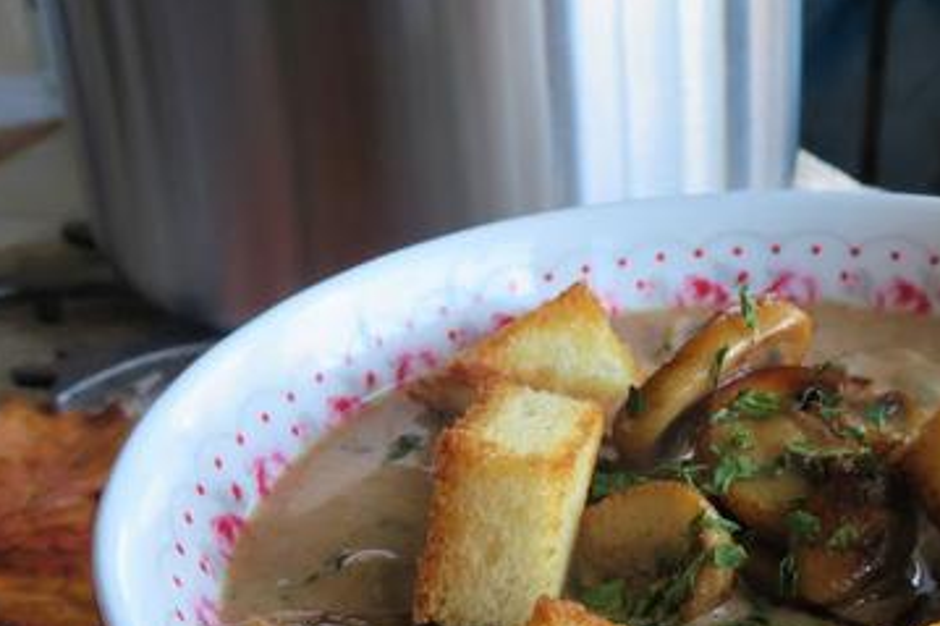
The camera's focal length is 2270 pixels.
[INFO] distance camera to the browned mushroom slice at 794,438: 0.220 m.
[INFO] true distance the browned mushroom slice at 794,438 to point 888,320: 0.052 m.
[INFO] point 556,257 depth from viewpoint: 0.265 m.
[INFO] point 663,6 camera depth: 0.299 m.
